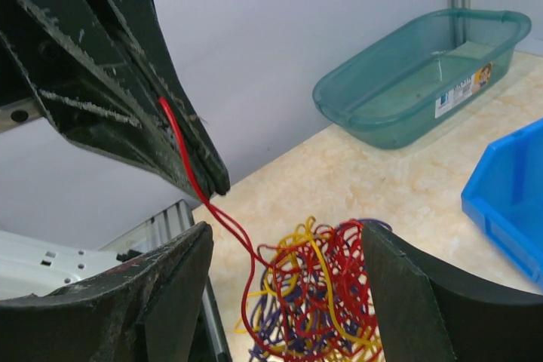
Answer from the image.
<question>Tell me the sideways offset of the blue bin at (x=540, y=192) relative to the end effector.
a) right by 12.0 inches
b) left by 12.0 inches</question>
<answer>a</answer>
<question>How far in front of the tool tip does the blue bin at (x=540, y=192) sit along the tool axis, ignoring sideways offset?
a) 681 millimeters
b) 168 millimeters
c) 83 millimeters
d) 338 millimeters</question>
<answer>b</answer>
